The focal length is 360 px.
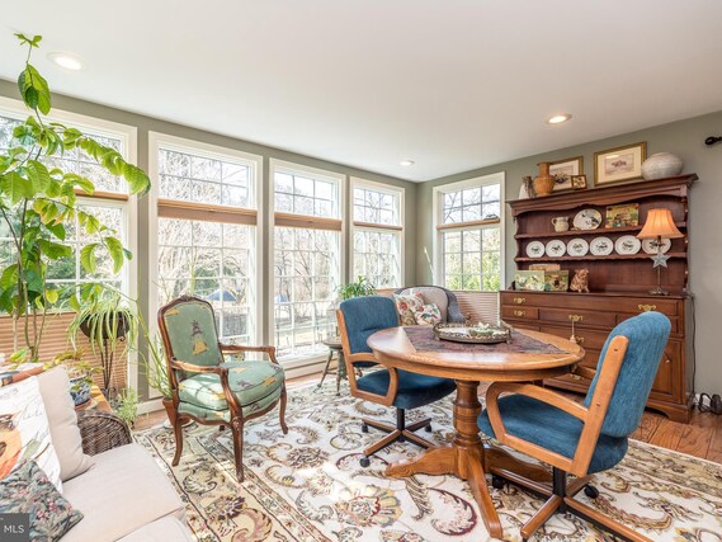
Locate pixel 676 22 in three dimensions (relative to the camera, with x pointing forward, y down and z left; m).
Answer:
(1.99, -1.32, -1.67)

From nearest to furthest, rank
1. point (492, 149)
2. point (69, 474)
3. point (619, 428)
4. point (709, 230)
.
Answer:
point (69, 474)
point (619, 428)
point (709, 230)
point (492, 149)

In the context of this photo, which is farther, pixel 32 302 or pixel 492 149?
pixel 492 149

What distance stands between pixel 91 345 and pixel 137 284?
587 millimetres

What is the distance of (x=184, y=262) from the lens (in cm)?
334

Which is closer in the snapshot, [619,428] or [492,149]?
[619,428]

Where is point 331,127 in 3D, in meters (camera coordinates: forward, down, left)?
(3.34, -1.33, 0.28)

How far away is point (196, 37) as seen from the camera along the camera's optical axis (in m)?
2.02

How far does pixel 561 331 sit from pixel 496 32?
109 inches

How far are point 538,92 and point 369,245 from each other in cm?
279

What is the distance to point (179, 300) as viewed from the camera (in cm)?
258

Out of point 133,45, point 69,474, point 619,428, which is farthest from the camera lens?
point 133,45

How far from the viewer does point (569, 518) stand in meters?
1.79

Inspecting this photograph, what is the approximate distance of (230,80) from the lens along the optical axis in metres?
2.48

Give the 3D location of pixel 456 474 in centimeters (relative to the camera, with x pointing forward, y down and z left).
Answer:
(209, 116, -54)

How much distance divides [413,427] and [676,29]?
2.84 metres

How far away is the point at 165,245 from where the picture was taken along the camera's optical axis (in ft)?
10.5

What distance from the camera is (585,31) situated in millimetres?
2038

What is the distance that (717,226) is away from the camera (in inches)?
128

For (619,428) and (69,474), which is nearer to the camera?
(69,474)

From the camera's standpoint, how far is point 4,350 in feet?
7.84

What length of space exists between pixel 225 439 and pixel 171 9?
8.67ft

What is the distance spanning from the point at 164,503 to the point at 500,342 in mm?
1750
